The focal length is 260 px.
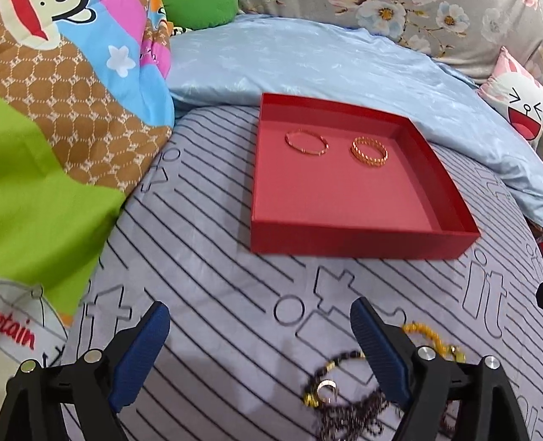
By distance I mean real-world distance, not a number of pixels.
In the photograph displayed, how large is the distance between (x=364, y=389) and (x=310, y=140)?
314 millimetres

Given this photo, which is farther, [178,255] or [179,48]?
[179,48]

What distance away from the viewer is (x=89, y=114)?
23.5 cm

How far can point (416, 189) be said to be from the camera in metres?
0.316

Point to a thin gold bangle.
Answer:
(307,142)

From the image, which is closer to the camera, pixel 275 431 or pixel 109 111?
pixel 275 431

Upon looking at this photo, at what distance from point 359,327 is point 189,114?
398mm

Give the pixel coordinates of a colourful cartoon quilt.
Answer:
(14, 125)

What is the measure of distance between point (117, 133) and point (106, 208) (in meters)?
0.130

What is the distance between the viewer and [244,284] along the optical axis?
212 millimetres

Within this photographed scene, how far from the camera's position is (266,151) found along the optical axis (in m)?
0.327

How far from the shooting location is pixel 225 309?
0.647 ft

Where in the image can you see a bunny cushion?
(523, 100)

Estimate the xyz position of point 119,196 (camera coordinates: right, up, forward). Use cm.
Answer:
(-15.8, 2.7, 23.5)

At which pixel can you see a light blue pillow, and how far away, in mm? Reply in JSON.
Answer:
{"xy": [342, 66], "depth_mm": 514}

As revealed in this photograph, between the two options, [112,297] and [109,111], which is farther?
[109,111]

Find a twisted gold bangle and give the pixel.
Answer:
[369, 151]

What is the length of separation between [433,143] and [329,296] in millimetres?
396

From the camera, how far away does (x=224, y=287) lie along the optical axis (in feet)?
0.684

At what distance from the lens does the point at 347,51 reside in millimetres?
650

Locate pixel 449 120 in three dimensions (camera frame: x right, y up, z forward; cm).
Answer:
(39.4, 22.2, 44.0)

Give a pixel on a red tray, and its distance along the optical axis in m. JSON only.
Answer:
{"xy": [359, 247], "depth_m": 0.223}

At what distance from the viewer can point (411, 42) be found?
0.851 m
